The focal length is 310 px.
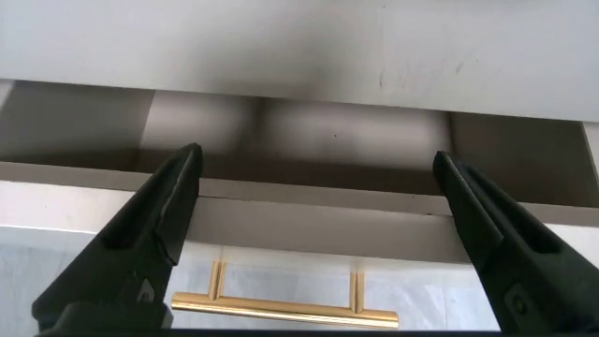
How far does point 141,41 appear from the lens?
0.363 ft

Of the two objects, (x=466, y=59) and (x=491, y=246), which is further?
(x=466, y=59)

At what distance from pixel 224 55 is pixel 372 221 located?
3.29 inches

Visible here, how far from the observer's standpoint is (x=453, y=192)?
11.0 cm

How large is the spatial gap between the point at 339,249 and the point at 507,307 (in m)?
0.052

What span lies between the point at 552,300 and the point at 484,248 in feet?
0.080

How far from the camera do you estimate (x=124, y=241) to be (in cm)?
7.9

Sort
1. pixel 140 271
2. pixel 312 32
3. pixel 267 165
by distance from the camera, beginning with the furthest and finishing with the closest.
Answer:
pixel 267 165
pixel 312 32
pixel 140 271

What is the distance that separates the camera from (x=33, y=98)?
190 mm

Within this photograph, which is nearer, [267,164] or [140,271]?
[140,271]

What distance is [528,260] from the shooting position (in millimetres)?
76

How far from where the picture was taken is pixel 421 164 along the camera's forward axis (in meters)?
0.300

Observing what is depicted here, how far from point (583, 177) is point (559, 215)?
0.203 ft

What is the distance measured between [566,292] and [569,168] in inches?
5.45

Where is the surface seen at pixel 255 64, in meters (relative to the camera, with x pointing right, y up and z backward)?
(-0.017, 0.039, -0.117)

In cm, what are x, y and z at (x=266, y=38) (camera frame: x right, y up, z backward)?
(-1.1, 4.5, -10.7)

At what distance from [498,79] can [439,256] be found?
0.071 metres

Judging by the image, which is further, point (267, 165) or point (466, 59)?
point (267, 165)

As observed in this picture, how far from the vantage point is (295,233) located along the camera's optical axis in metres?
0.114

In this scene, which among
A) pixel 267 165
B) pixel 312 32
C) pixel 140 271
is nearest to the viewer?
pixel 140 271

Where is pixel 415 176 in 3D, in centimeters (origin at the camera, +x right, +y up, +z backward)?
(11.2, -0.9, -29.3)

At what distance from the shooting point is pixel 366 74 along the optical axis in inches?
4.76

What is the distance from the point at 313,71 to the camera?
119mm
